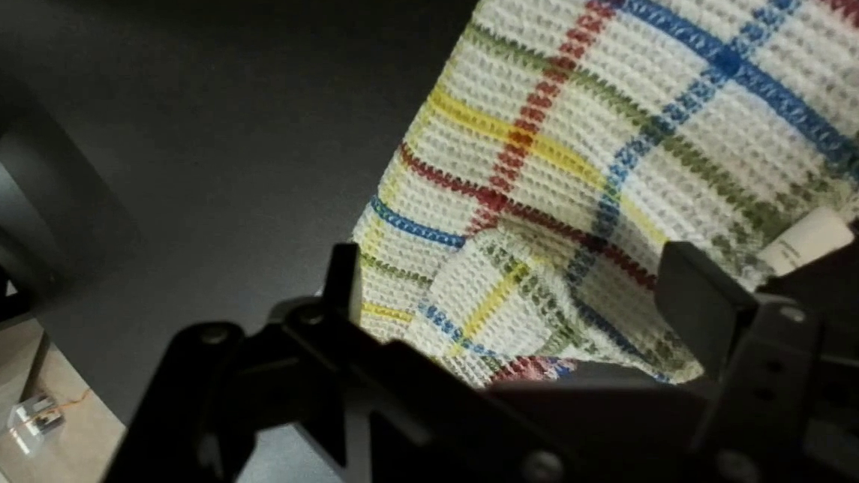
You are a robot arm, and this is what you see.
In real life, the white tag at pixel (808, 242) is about 2.4 cm long.
